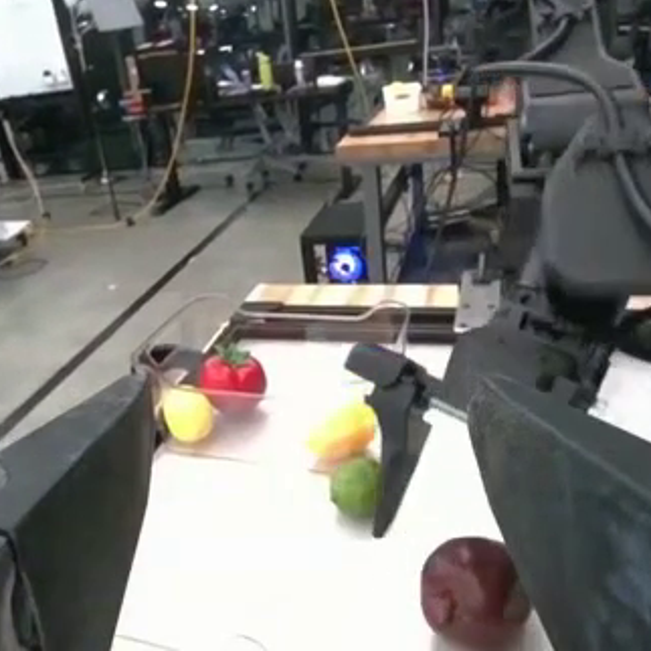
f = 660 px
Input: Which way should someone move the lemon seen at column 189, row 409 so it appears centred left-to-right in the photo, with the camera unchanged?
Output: right
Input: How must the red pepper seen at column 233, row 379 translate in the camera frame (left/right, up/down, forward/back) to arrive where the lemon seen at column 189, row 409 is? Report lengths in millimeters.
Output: left by 43, then down by 26, then back by 35
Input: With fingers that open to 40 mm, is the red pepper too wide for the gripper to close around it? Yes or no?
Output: Yes
